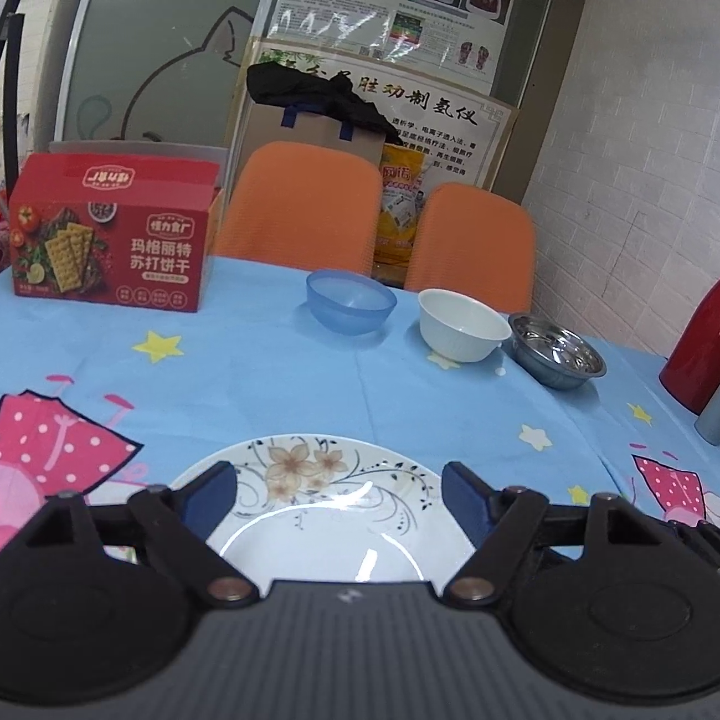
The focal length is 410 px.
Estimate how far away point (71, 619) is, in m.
0.04
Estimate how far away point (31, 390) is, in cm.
24.7
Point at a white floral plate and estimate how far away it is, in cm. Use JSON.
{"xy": [323, 508], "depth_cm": 22.7}
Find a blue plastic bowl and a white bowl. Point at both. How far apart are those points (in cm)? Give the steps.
Blue plastic bowl: at (341, 310), depth ≈ 40.2 cm
White bowl: at (467, 338), depth ≈ 41.2 cm
Difference in the image plane ≈ 13.1 cm
Depth difference = 41.2 - 40.2 = 1.0 cm
Total distance = √(difference in the image plane² + depth difference²) = √(13.1² + 1.0²) = 13.1 cm
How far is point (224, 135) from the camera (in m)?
1.19
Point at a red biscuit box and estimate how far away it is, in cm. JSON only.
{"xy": [101, 229], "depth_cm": 32.5}
